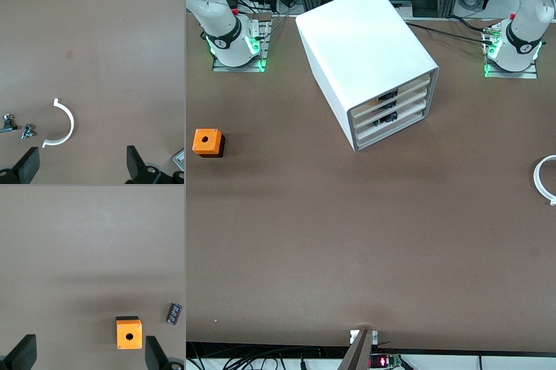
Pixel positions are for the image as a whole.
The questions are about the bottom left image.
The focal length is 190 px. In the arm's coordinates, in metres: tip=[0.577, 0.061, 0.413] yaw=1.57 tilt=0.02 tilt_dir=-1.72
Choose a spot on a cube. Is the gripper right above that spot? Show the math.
Cube: at (129, 334)
Spot straight below the gripper: (102, 276)
Gap right in the picture ≈ 0.080 m
Gap up in the picture ≈ -0.171 m
Picture right, in the arm's axes = (cos(yaw), sin(yaw)) = (cos(1.57), sin(1.57)) = (0.001, 1.000)
Picture up, in the arm's axes = (-sin(yaw), cos(yaw)) = (-1.000, 0.001)
Move = gap right * picture right + gap up * picture up = 0.080 * (0.001, 1.000) + (-0.171) * (-1.000, 0.001) = (0.171, 0.080) m
New position = tip + move = (0.577, 0.061) + (0.171, 0.080) = (0.748, 0.141) m
Distance to move = sqrt(0.171^2 + 0.080^2) = 0.189 m
Lined up (within 0.02 m)? 0.189 >= 0.02, so no
